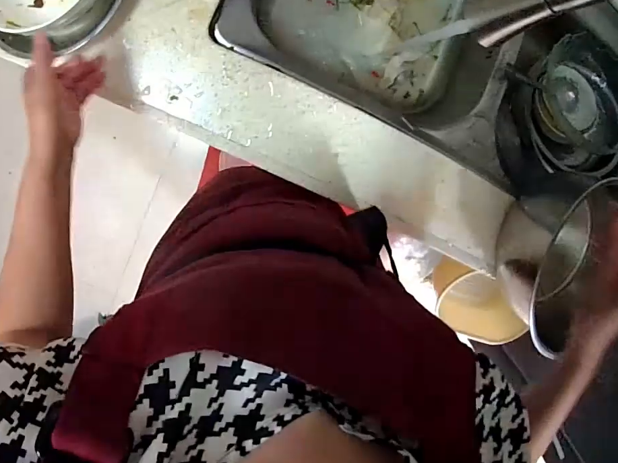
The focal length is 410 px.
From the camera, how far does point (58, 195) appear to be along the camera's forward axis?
0.329 m

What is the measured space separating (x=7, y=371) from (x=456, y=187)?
0.510m

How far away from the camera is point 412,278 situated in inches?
46.70

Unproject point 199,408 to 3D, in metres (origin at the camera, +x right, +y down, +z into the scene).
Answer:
(-0.046, 0.083, 0.173)

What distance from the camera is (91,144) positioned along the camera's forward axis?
3.879 feet

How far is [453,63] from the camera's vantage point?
0.645 m

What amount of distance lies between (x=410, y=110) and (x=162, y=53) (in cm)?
39.3

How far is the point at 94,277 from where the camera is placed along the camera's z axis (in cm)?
147.5

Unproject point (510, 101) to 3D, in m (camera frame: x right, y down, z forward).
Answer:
(0.333, -0.187, 0.579)

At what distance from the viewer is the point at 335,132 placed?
0.484m

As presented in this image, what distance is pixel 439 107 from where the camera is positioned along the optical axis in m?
0.656

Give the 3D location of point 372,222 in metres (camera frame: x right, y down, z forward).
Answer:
(0.064, -0.008, 0.412)

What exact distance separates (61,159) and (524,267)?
1.763 ft

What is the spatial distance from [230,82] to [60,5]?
0.242 metres

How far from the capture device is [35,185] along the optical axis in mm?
306

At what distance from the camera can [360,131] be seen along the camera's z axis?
48.5 centimetres
